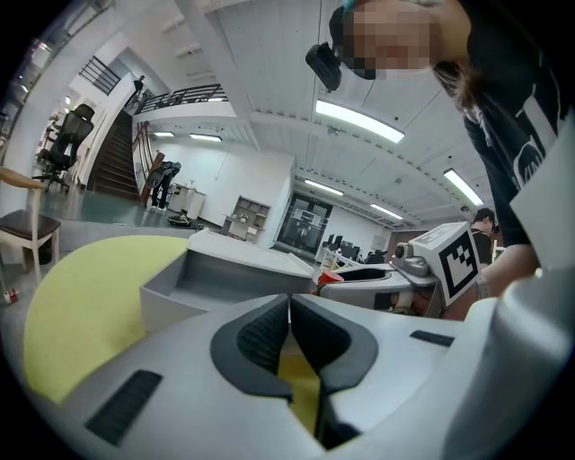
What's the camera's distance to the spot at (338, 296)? roughly 12.7 centimetres
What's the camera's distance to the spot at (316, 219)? roughly 487.3 centimetres
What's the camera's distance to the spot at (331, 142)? roughly 244.0 centimetres
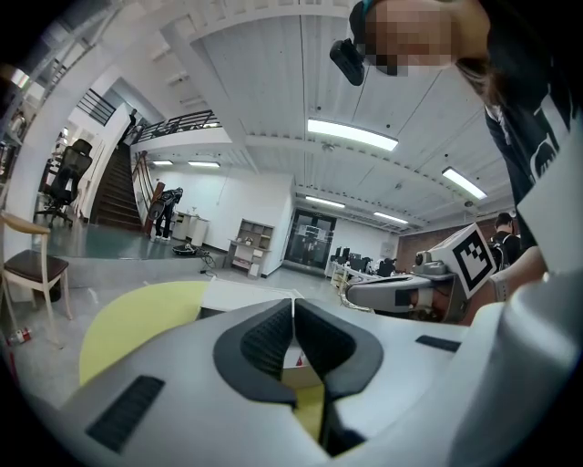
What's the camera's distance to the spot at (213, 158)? roughly 357.3 centimetres
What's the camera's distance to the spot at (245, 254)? roughly 331.4 centimetres
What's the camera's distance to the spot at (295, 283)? roughly 364.3 centimetres
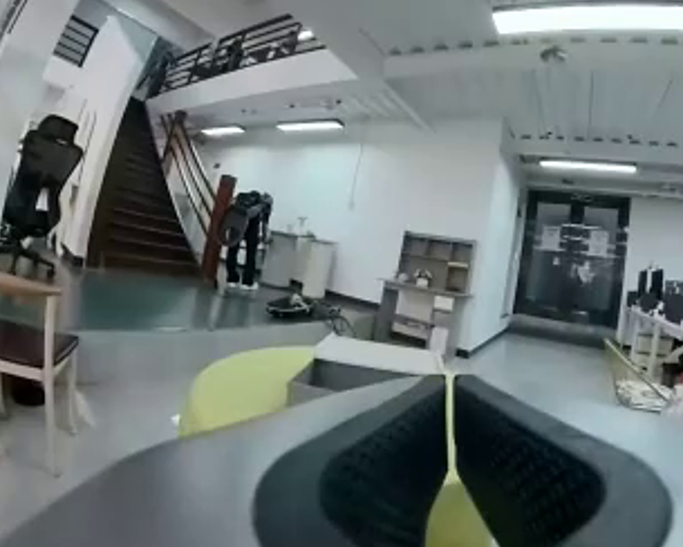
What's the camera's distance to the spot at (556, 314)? roughly 454.5 centimetres
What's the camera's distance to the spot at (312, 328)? roughly 309.1 centimetres
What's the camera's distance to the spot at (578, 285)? roughly 434.2 centimetres
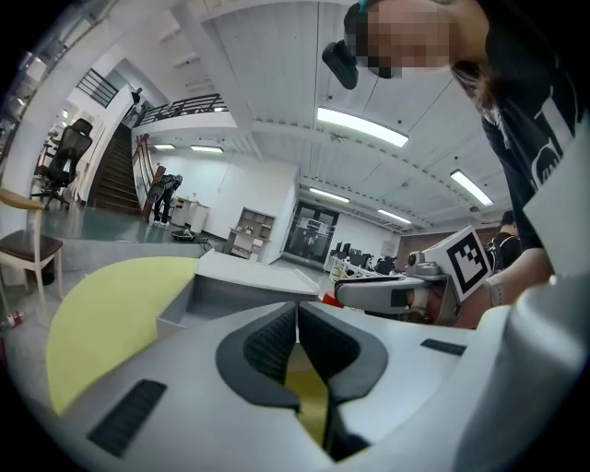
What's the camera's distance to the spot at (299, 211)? roughly 507.2 centimetres
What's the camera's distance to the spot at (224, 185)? roughly 350.6 centimetres
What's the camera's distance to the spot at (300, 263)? roughly 499.6 centimetres
